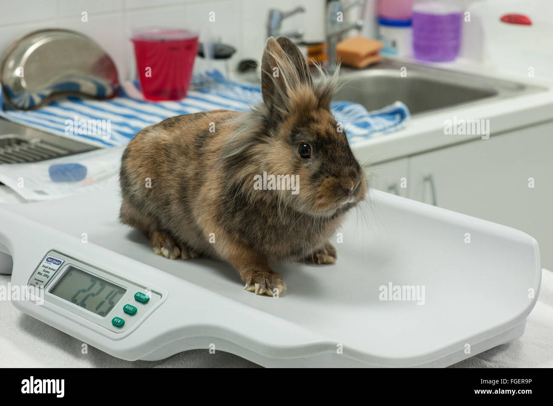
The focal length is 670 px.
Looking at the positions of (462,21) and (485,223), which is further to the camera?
(462,21)

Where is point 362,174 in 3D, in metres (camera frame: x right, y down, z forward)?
(0.11, -0.04, 0.85)

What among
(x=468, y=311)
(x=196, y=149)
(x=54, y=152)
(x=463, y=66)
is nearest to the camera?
(x=468, y=311)

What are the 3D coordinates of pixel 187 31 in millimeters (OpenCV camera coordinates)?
(-260, -502, 1964)

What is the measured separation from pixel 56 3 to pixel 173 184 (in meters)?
1.08

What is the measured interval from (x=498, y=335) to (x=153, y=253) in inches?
18.5

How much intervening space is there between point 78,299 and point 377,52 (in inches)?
68.8

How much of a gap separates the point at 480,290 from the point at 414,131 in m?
0.90

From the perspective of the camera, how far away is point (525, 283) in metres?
0.78

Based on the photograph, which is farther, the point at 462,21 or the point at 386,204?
the point at 462,21

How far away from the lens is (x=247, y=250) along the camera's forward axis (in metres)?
0.88

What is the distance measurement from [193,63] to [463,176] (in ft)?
2.72

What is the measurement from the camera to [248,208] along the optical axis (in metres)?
0.87

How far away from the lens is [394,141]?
161 centimetres

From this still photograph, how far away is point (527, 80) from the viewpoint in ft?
6.82

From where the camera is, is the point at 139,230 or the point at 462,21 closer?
the point at 139,230

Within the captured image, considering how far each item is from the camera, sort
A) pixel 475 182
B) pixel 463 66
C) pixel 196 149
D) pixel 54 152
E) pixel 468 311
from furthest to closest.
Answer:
pixel 463 66 → pixel 475 182 → pixel 54 152 → pixel 196 149 → pixel 468 311

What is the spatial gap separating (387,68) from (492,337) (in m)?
1.67

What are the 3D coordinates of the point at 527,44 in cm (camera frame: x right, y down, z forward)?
(79, -50, 212)

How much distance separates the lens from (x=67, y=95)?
72.7 inches

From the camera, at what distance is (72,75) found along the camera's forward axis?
1.82 m

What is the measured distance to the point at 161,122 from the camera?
3.40 feet

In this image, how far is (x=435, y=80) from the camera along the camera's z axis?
2.17m
